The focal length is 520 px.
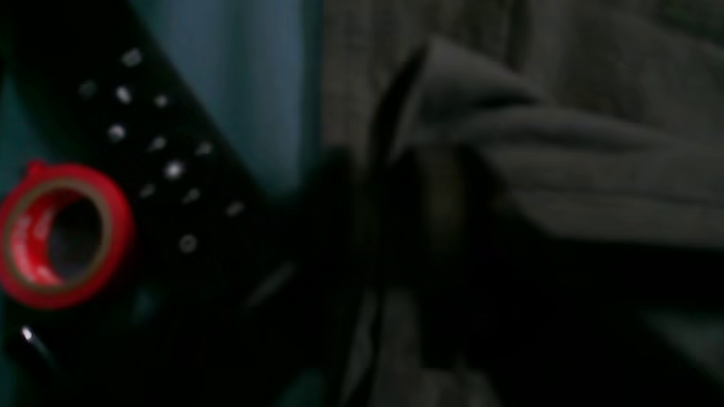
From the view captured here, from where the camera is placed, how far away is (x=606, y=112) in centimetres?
16.4

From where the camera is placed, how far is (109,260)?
0.553ft

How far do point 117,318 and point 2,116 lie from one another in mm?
92

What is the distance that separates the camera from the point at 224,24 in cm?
20.0

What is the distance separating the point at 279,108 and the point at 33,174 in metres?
0.084

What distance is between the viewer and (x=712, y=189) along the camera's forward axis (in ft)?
0.491

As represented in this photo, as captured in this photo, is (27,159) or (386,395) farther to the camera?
(27,159)

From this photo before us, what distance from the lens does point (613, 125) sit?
0.529 feet

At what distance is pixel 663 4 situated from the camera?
171 mm

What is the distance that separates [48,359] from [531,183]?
16.6cm

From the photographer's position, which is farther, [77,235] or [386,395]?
[77,235]

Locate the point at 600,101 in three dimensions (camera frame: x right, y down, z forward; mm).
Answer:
(78, -33, 165)

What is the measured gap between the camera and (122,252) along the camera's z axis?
0.170 m

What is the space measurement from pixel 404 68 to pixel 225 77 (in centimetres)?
6.7

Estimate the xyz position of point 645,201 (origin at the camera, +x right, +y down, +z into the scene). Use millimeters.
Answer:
(86, -1, 151)

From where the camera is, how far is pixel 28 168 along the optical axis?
18.8 cm

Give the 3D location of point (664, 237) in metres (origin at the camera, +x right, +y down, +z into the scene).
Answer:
(0.089, 0.010, 0.146)

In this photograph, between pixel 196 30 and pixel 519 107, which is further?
pixel 196 30

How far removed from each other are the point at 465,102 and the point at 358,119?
3.7 centimetres

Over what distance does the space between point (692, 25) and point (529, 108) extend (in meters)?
0.063

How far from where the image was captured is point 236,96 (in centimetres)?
19.3
